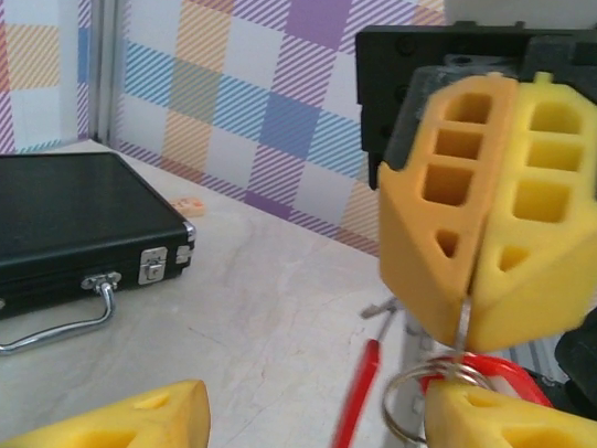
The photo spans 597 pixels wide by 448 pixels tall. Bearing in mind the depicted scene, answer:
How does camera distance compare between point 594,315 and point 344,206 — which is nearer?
point 594,315

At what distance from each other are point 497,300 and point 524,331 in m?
0.02

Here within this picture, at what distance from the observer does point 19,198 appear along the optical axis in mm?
422

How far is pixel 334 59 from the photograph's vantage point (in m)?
0.66

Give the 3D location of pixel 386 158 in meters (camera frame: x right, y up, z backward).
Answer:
(0.021, 0.015, -0.102)

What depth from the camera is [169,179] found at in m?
0.70

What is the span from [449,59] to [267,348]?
0.35 metres

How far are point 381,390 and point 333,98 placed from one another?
17.41 inches

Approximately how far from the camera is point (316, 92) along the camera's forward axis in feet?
2.24

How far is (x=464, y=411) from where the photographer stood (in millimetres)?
73

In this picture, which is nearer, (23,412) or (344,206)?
(23,412)

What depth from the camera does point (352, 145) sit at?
69.1 cm

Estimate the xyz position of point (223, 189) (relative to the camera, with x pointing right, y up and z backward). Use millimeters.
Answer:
(-135, 63, -794)

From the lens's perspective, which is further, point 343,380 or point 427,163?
point 343,380

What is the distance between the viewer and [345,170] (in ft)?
2.32

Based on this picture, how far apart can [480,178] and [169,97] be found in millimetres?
752

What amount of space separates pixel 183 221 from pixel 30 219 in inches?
5.48

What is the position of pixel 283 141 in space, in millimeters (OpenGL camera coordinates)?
(-25, 136, -727)

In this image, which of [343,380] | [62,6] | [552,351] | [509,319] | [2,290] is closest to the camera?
[509,319]

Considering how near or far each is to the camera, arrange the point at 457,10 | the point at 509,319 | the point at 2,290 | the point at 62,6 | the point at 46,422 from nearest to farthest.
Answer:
the point at 509,319
the point at 457,10
the point at 46,422
the point at 2,290
the point at 62,6

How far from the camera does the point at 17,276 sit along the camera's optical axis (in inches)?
13.87

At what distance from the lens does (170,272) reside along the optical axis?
0.46m

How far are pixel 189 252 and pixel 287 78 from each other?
1.160ft
